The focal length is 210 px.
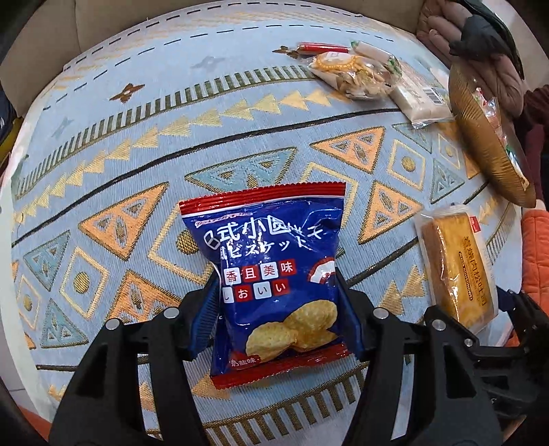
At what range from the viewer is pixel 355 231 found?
13.9 cm

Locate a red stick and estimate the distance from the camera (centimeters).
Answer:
[315, 48], 17.7 centimeters

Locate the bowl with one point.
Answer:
(480, 137)

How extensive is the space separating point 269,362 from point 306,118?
0.175 meters

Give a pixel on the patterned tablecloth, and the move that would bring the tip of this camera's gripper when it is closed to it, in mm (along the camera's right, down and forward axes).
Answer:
(240, 137), offset (-26, -97, 18)

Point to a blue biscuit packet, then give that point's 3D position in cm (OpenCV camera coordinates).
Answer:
[274,273], at (0.0, 2.3, 9.0)

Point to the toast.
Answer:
(456, 268)

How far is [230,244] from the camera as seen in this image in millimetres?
93

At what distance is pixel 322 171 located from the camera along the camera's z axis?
0.151m

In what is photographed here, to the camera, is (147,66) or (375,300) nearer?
(375,300)

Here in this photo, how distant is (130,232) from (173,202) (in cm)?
3.7

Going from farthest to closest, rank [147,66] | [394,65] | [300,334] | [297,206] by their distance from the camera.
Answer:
[147,66], [394,65], [297,206], [300,334]

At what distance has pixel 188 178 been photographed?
0.436 feet

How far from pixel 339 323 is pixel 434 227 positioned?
0.111 meters

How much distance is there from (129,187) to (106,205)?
0.023 m

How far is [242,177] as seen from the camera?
0.139 m

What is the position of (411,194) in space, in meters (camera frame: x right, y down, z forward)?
(0.119, -0.023, 0.157)

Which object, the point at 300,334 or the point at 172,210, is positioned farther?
the point at 172,210

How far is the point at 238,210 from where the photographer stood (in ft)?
0.331

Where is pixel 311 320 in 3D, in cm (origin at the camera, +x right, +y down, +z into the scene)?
(1.6, 4.3, 8.4)

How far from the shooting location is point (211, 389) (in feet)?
0.314

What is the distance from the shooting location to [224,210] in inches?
3.95
